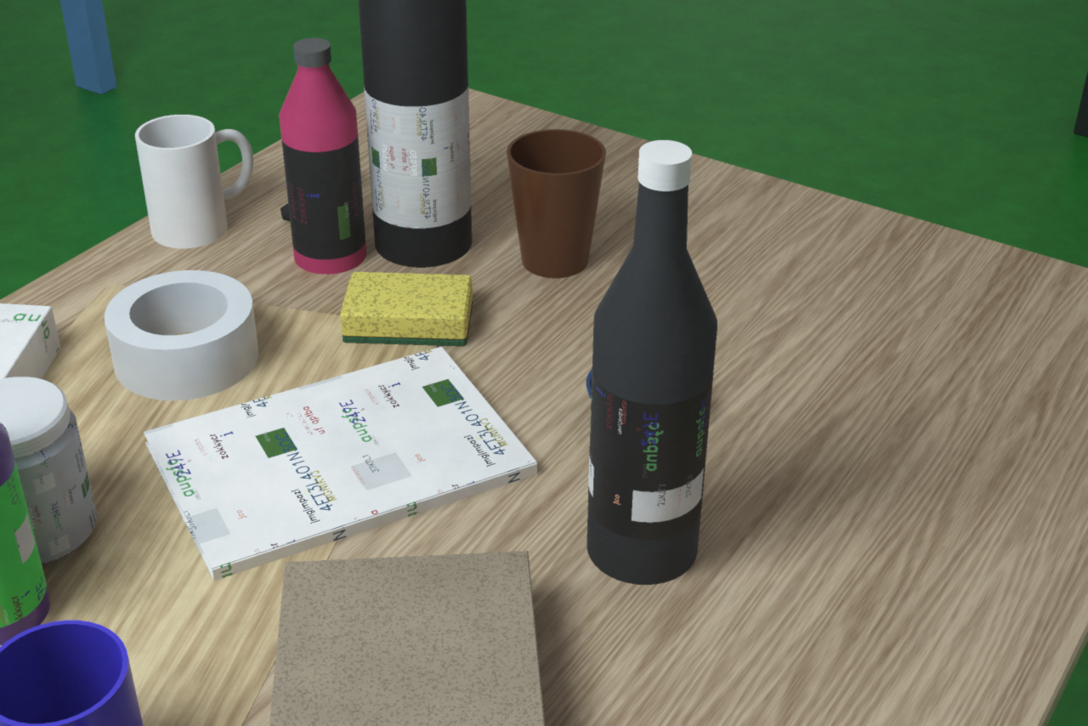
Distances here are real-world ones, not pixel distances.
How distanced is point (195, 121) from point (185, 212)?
8.4cm

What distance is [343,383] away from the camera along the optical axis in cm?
115.8

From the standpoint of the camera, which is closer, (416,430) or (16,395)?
(16,395)

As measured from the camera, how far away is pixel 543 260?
51.06 inches

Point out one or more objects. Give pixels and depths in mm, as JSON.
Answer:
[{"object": "sponge", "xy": [407, 309], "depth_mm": 1212}, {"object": "mug", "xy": [187, 178], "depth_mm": 1307}]

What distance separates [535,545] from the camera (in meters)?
1.026

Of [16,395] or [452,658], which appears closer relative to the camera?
[452,658]

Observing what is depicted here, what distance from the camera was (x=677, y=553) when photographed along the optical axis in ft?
3.236

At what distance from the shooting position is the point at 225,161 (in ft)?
9.085

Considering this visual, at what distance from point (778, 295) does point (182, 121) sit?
0.552 metres

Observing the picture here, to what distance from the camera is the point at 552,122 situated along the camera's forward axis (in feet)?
5.105

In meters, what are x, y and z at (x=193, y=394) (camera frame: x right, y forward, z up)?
(-0.271, 1.157, -0.025)

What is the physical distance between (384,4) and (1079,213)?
1.795 metres

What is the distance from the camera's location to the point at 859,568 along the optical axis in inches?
39.76

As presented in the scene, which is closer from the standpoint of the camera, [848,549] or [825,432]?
[848,549]

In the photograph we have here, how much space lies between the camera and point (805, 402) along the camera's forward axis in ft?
3.813

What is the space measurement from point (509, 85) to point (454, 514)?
2.107m

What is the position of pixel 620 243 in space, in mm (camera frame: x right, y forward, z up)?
(70, 1357, 108)
